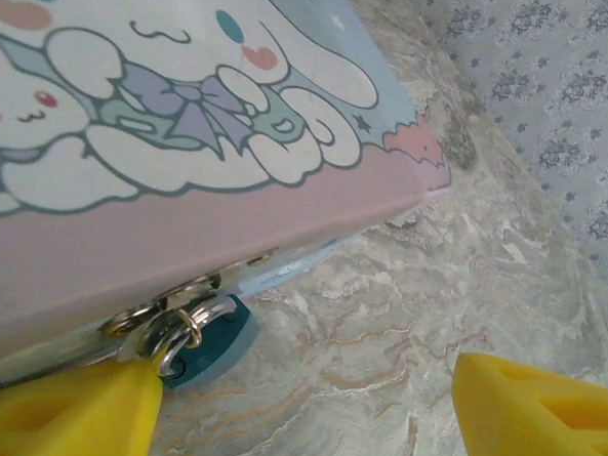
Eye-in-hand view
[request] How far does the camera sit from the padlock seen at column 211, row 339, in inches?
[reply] 4 inches.
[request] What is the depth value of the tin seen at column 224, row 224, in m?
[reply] 0.06 meters.
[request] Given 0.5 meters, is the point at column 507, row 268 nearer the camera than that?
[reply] Yes.
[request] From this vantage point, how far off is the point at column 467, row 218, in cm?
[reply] 31 centimeters.
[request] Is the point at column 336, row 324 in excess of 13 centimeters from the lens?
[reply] Yes.
